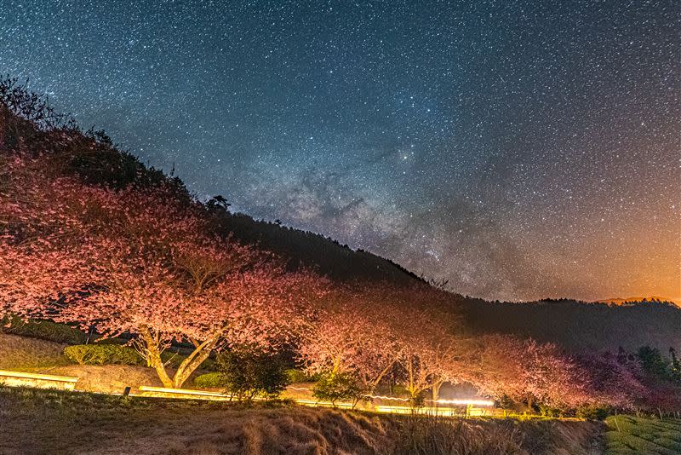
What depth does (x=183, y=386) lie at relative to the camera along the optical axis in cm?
2327

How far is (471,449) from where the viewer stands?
537 centimetres

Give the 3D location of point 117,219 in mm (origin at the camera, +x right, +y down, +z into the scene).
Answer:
(-11804, -427, 21047)

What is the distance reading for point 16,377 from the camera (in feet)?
49.8

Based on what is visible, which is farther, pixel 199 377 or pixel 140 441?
pixel 199 377

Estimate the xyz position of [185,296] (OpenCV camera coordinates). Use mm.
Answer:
(-8091, 3613, 20750)

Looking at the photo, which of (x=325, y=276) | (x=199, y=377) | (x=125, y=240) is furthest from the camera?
(x=325, y=276)

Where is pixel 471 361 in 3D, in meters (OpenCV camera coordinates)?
(10.83, 11.12, 33.03)

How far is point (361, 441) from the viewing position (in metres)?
13.3

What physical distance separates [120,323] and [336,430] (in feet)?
43.0

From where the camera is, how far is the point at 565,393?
3769 cm

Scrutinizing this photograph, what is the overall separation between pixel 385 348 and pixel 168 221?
1738cm

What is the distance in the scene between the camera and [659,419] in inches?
2028

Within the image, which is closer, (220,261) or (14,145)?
(14,145)

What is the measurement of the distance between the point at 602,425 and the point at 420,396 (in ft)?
89.6

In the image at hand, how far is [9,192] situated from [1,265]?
2959 millimetres

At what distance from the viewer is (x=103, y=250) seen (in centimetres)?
1900

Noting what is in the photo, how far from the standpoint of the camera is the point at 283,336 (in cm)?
2811

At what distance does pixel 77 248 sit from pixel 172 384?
7.89 meters

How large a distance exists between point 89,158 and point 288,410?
16175mm

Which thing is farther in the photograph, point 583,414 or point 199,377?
point 583,414

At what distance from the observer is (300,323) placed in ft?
85.6

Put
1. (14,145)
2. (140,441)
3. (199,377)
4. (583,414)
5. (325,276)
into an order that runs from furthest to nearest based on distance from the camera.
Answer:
(583,414) → (325,276) → (199,377) → (14,145) → (140,441)
